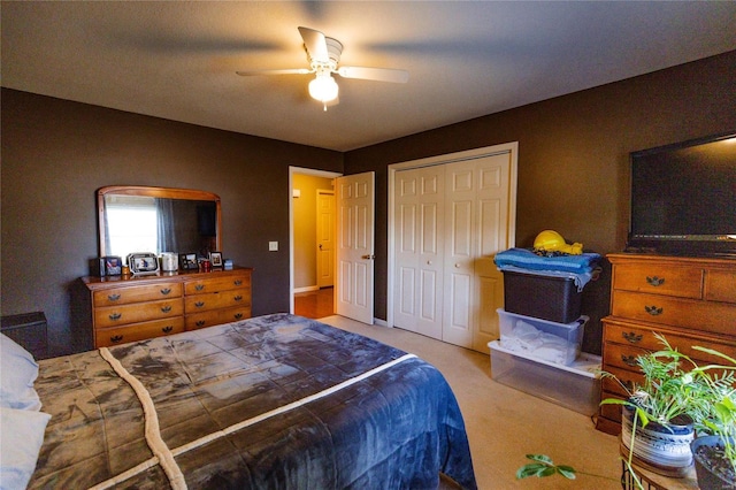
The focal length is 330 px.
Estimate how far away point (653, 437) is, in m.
0.844
